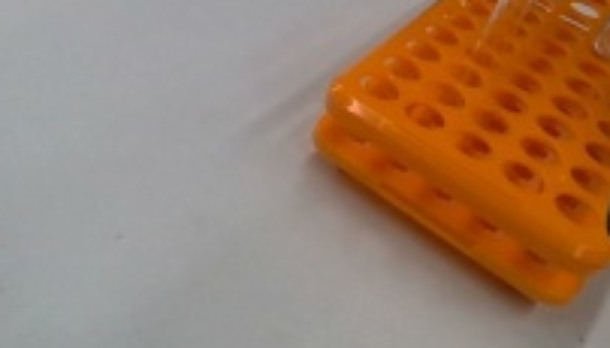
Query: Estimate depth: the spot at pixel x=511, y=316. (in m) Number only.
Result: 0.286
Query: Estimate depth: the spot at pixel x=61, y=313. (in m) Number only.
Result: 0.227
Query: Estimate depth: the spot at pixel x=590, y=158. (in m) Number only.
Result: 0.294
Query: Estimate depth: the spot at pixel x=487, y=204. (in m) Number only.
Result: 0.264
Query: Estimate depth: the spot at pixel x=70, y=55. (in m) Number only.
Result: 0.321
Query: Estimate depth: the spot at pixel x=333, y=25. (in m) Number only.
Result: 0.407
